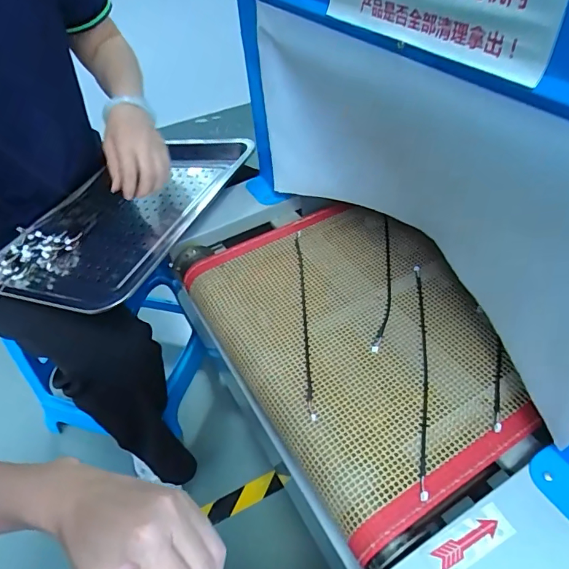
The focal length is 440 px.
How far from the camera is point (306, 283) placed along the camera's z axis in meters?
0.555

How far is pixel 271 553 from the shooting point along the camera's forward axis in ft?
2.997

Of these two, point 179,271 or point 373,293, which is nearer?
point 373,293

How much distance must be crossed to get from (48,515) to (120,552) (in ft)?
0.189

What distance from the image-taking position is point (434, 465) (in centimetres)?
38.9

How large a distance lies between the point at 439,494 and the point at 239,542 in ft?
2.317

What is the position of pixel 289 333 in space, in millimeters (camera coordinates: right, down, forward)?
(6, 56, 507)

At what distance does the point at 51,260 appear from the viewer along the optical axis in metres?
0.629

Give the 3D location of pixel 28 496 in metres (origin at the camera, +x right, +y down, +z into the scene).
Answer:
(-0.156, 0.129, 0.269)

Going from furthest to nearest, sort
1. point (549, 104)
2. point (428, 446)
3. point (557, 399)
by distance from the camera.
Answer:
point (428, 446)
point (557, 399)
point (549, 104)

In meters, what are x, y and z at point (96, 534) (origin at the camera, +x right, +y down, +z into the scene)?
(-0.105, 0.140, 0.247)

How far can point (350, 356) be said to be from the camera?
474 millimetres

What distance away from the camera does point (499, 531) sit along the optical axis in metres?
0.339

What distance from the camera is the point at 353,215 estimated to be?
0.640 metres

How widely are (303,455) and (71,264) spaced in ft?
1.414

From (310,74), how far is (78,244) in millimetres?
403

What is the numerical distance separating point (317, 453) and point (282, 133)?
1.314 feet

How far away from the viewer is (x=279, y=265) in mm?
581

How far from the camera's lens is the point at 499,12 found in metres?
0.264

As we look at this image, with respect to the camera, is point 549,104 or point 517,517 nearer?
point 549,104

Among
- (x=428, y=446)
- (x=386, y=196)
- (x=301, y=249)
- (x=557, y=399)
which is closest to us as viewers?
(x=557, y=399)

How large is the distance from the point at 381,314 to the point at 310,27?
31.9 cm

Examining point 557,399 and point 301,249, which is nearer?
point 557,399
